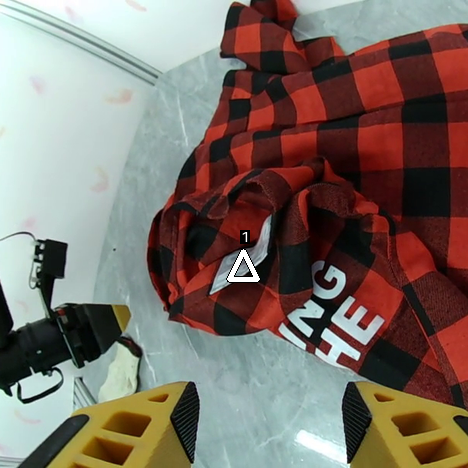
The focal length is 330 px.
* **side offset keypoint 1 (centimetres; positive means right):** -2.1
